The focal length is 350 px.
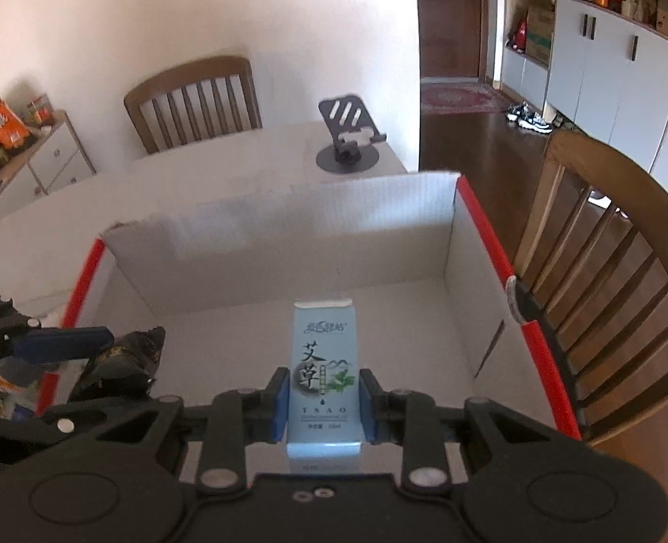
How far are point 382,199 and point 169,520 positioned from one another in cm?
22.6

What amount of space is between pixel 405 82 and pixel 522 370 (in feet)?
4.02

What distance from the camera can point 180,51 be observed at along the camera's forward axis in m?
0.93

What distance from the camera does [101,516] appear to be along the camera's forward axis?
3.5cm

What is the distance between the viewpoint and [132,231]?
229mm

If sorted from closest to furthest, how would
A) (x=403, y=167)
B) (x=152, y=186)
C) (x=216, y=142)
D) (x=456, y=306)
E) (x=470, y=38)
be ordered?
(x=456, y=306) → (x=403, y=167) → (x=152, y=186) → (x=216, y=142) → (x=470, y=38)

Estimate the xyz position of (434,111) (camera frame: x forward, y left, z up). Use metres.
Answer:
(2.179, -0.687, 1.099)

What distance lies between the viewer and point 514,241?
4.438 ft

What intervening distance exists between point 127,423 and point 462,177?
23.4 cm

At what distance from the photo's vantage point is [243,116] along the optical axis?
3.630 ft

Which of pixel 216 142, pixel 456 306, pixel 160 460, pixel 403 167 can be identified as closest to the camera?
pixel 160 460

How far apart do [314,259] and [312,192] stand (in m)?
0.06

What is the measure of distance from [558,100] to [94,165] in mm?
2624

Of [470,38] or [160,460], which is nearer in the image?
[160,460]

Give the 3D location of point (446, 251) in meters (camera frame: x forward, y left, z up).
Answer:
(0.281, -0.093, 0.017)

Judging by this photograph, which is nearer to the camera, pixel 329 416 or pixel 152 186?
pixel 329 416

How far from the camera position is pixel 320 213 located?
0.800ft

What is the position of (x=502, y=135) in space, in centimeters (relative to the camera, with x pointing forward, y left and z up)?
(195.3, -106.8, 87.8)

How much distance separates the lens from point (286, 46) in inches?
38.75

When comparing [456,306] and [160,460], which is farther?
[456,306]

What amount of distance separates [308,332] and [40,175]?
1.23 metres

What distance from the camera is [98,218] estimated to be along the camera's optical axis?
1.488ft

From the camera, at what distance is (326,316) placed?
156mm
